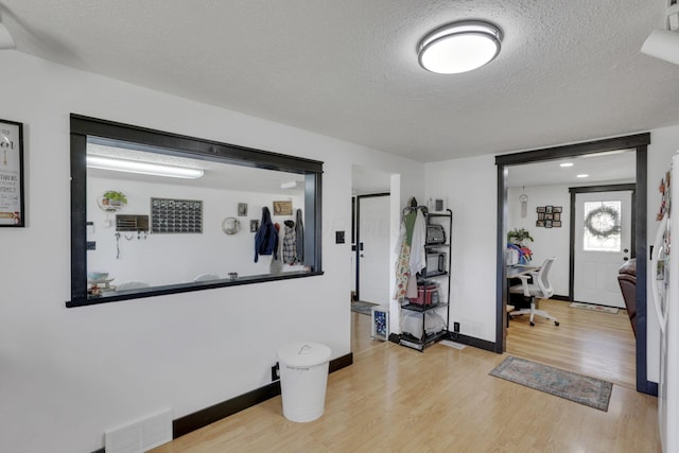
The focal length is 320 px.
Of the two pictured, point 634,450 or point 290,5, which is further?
point 634,450

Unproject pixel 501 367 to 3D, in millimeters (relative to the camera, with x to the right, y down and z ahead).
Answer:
(1578, 1376, 3143)

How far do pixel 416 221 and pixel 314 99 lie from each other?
193 cm

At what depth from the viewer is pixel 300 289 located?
280 centimetres

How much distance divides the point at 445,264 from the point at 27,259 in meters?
3.68

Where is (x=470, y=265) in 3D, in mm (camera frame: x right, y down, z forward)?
(1526, 457, 3752)

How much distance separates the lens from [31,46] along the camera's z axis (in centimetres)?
152

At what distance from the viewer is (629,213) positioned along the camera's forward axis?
5.26 metres

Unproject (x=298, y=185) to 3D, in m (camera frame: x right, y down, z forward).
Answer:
(-0.59, -0.60, 4.69)

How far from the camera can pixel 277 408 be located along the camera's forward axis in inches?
95.0

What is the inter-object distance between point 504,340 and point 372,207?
9.42 ft

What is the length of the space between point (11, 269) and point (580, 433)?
3466 millimetres

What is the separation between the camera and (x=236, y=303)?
94.0 inches

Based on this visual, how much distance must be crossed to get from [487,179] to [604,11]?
2513mm

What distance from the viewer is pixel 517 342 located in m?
3.84

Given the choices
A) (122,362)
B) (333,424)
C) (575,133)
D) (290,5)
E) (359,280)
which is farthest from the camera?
(359,280)

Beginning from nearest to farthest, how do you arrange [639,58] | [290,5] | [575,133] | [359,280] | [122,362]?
[290,5], [639,58], [122,362], [575,133], [359,280]

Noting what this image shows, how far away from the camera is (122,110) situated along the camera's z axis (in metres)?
1.88

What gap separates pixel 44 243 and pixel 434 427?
2588 millimetres

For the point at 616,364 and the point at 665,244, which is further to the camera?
the point at 616,364

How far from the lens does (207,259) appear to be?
5160 mm

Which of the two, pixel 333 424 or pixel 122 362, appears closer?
pixel 122 362

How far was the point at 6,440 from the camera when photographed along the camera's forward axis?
1.57 metres
